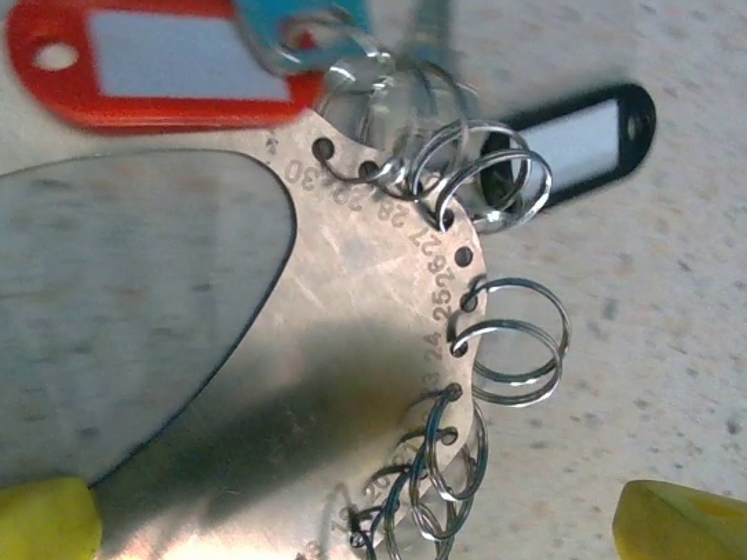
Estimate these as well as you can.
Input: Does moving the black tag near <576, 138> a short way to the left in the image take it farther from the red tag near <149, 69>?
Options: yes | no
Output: no
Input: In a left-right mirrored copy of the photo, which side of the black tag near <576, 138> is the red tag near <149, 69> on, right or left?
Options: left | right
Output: right
